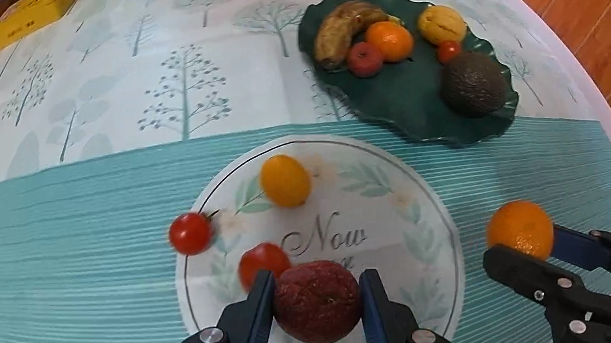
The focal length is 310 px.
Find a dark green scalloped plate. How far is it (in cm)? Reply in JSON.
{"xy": [402, 95], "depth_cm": 26.6}
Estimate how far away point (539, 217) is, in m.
0.127
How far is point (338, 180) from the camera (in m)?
0.228
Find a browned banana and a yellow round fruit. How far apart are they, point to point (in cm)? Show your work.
Browned banana: pixel (354, 16), depth ~ 26.3 cm
Yellow round fruit: pixel (284, 181), depth ~ 19.5 cm
Offset across the image ~ 17.9 cm
Depth offset = 26.3 - 19.5 = 6.8 cm
Total distance = sqrt(offset across the image**2 + depth offset**2) = sqrt(17.9**2 + 6.8**2) = 19.1 cm
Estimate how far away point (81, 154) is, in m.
0.215
